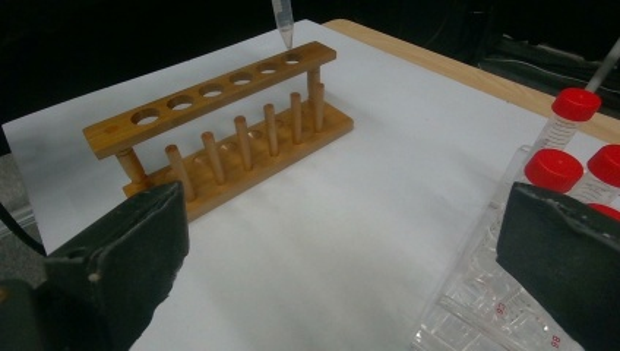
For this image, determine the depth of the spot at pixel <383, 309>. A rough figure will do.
around 0.23 m
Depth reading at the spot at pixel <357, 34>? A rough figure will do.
around 0.61 m
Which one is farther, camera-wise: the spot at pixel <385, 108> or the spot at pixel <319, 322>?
the spot at pixel <385, 108>
